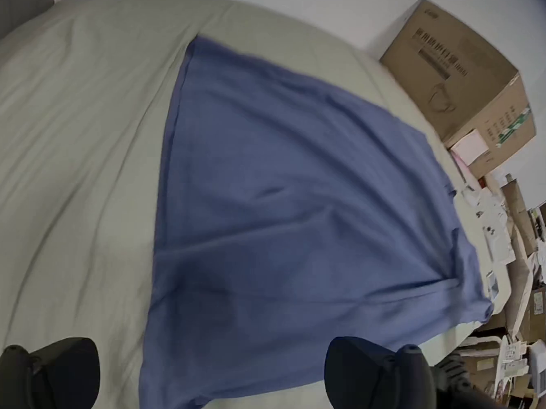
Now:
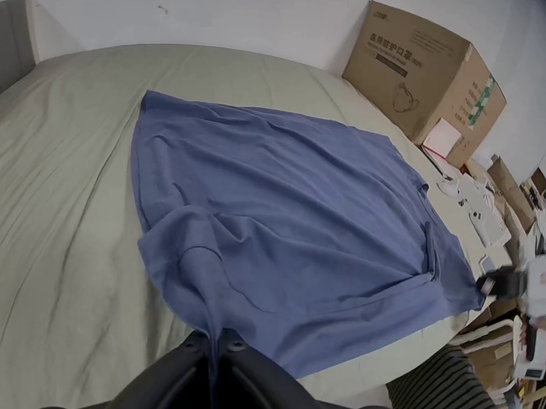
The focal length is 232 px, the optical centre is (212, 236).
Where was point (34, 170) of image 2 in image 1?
[56, 107]
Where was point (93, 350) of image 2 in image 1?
[139, 342]
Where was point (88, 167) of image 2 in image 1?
[126, 108]
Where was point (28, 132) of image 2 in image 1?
[48, 65]
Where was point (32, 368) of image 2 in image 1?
hidden
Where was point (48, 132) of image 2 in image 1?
[73, 66]
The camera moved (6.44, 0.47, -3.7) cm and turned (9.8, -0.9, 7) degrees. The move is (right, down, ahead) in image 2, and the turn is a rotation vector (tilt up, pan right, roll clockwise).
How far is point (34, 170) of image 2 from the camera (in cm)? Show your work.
In image 1: (56, 107)
Lens distortion: too large to triangulate
Estimated depth: about 27.2 cm
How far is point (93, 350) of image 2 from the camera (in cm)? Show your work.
In image 1: (139, 342)
Lens distortion: too large to triangulate
Estimated depth: about 16.9 cm
